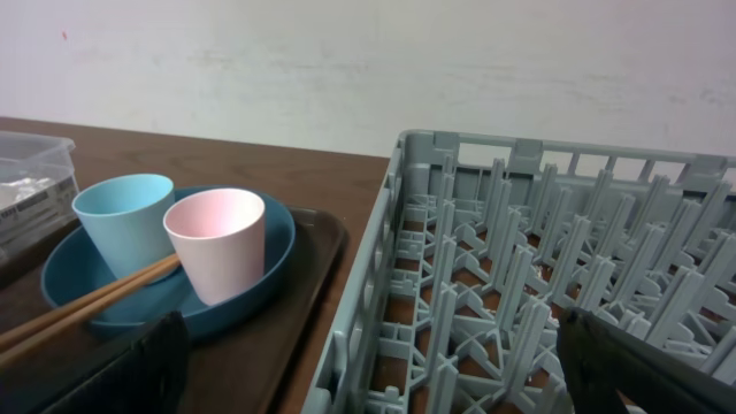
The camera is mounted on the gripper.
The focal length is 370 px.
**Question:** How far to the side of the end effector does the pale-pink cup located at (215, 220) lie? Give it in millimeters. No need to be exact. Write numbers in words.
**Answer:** Left: one hundred thirty-one millimetres

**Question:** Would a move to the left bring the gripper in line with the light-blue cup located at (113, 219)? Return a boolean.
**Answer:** True

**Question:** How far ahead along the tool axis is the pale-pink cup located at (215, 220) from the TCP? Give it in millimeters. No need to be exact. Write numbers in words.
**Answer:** Two hundred seventeen millimetres

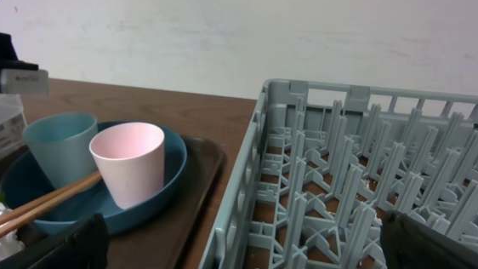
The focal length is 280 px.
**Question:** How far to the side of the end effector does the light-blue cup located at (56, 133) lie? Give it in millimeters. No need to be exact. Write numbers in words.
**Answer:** Left: two hundred twenty-four millimetres

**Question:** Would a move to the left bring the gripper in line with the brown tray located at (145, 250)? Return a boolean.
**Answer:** True

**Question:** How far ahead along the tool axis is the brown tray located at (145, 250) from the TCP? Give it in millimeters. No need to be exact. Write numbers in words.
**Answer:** One hundred thirty-five millimetres

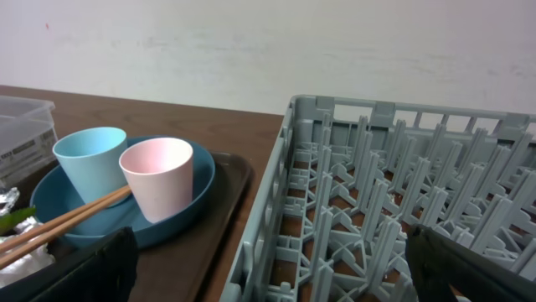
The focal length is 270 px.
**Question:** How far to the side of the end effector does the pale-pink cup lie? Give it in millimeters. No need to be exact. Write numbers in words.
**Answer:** Left: one hundred thirty-one millimetres

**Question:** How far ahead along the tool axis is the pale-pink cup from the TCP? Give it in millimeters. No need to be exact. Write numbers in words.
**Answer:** Two hundred seventeen millimetres

